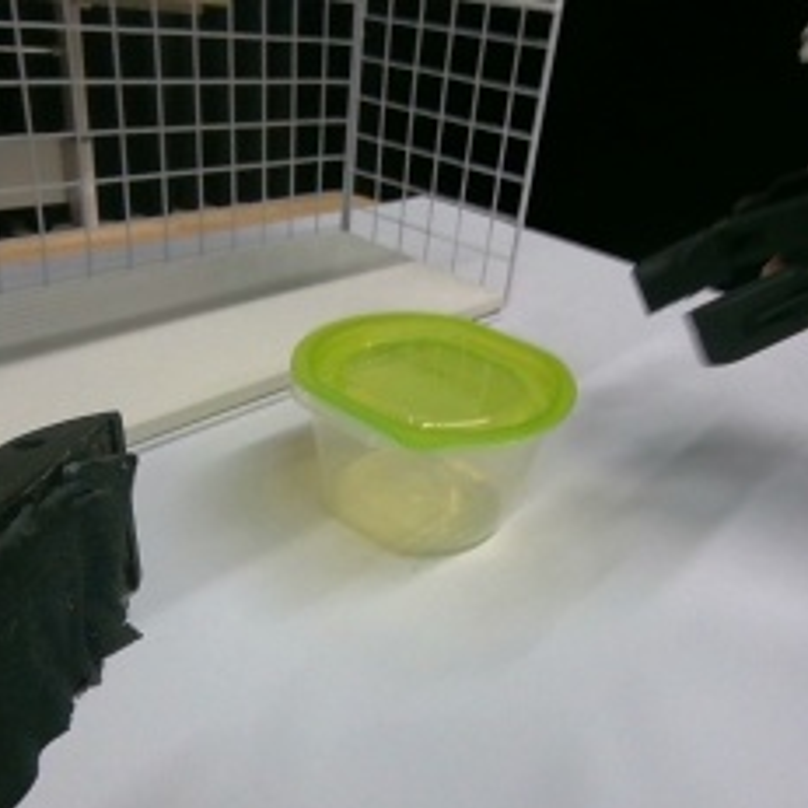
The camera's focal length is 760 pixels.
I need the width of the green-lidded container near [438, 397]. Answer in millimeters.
My estimate is 95 millimeters.
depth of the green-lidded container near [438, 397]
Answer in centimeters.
It's roughly 30.7 centimeters from the lens.
